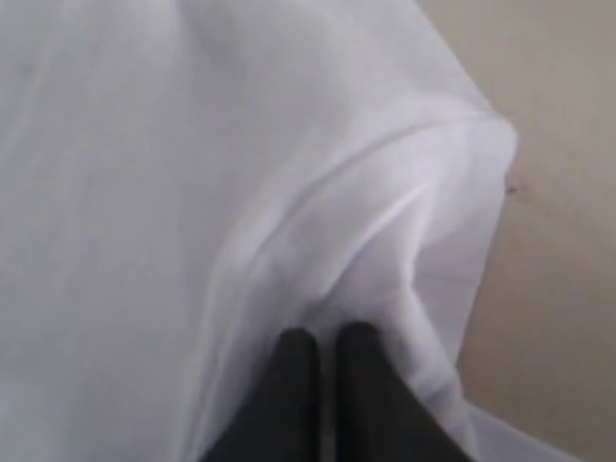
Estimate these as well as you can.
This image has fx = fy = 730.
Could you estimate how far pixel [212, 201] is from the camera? 14.8 cm
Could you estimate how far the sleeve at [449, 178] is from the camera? 14.1 cm
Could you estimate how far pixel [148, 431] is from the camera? 14.1 cm
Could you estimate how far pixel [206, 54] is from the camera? 15.6 cm
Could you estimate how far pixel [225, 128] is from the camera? 15.1 cm
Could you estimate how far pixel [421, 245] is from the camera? 13.9 cm
